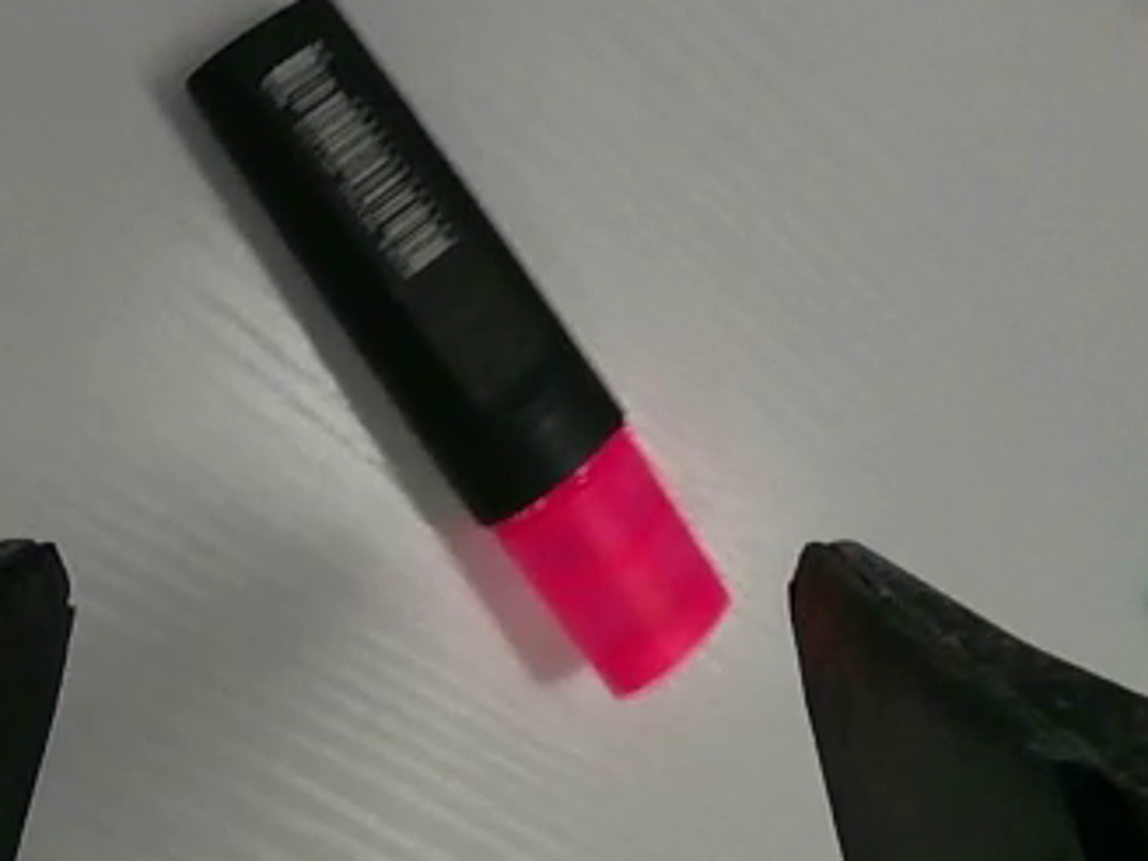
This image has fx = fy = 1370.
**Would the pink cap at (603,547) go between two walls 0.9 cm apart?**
No

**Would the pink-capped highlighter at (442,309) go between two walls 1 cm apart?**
No

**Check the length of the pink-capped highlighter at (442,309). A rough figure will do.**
About 10 cm

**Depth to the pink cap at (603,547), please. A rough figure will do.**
About 19 cm

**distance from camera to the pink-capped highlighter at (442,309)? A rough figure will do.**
About 18 cm

